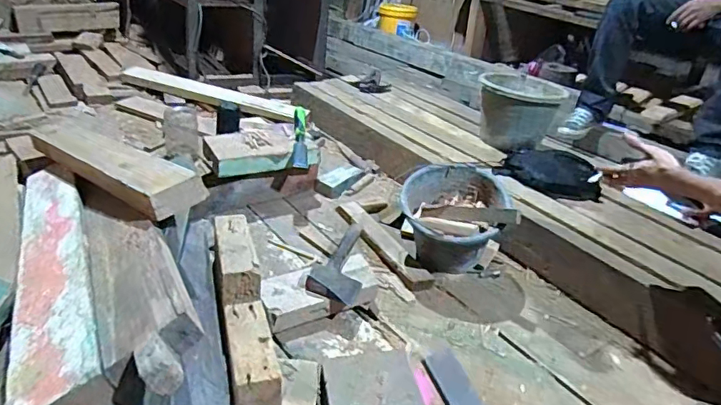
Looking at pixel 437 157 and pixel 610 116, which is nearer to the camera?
pixel 437 157

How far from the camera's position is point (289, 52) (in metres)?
2.224

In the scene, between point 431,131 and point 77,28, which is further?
point 77,28

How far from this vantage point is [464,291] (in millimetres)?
1178

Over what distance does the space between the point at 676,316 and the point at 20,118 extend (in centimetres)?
184.1

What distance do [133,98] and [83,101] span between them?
0.157 meters

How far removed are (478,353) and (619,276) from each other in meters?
0.367

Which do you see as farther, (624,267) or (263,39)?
(263,39)

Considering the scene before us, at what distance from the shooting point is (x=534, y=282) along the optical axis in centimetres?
125.4

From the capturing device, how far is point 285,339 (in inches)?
39.21

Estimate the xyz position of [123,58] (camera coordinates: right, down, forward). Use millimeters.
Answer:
(-917, -559, 1975)

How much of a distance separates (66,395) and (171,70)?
5.299 feet

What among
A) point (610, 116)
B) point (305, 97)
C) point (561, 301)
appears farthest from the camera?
point (610, 116)

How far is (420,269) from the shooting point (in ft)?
3.931

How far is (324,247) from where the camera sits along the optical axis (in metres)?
1.279

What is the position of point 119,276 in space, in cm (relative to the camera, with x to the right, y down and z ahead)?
(-34.0, 10.2, 74.1)

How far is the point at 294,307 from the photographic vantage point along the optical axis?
100.9 centimetres

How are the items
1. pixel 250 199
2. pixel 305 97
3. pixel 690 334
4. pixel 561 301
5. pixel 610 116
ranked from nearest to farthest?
1. pixel 690 334
2. pixel 561 301
3. pixel 250 199
4. pixel 305 97
5. pixel 610 116

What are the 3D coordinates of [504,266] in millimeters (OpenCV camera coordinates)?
(354, 154, 1280)

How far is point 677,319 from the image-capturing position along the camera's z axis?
40.67 inches

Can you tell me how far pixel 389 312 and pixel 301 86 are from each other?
1106mm

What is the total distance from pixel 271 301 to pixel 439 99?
1.600 m

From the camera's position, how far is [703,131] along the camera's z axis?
1.628 meters
